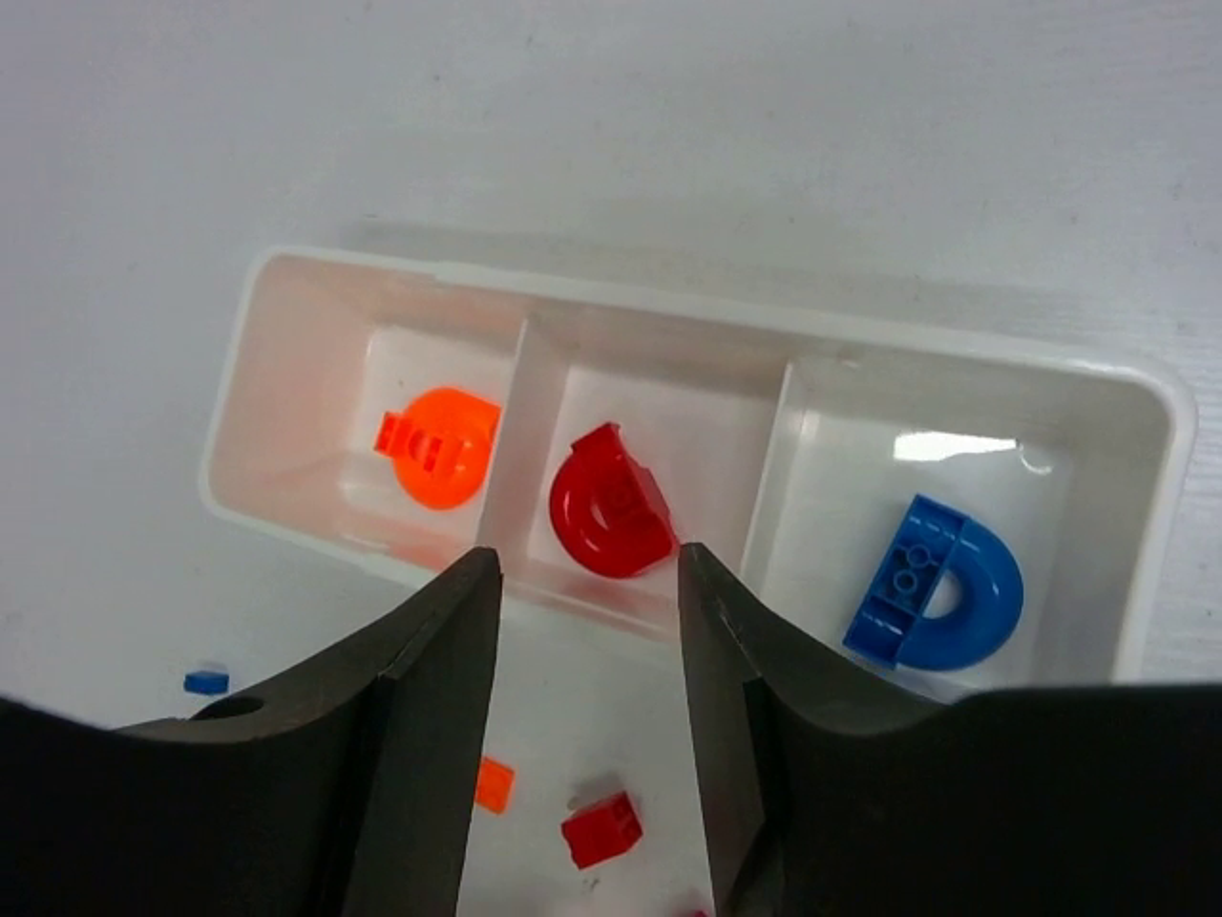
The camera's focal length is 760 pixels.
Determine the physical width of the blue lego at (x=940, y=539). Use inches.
Around 1.6 in, I'd say.
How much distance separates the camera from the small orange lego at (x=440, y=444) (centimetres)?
It's about 28.1 cm away.
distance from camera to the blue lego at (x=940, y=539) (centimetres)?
Estimated at 21.0 cm.
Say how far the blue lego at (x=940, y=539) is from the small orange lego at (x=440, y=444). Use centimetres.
Around 17.4 cm, point to point.
